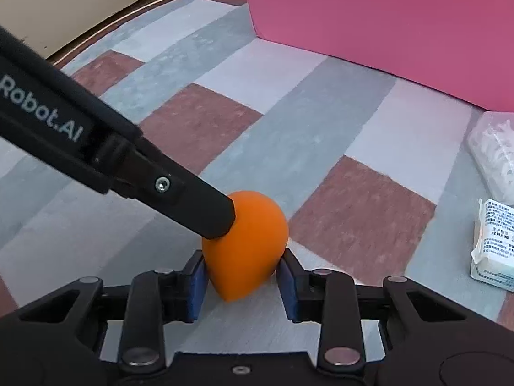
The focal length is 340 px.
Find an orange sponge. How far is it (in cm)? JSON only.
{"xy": [247, 244], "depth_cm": 12.4}
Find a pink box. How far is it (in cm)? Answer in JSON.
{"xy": [405, 19], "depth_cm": 20.5}
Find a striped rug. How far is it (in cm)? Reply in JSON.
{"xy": [337, 119], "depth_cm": 23.5}
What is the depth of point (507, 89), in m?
0.194
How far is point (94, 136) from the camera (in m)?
0.068
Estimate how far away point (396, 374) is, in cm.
4.9
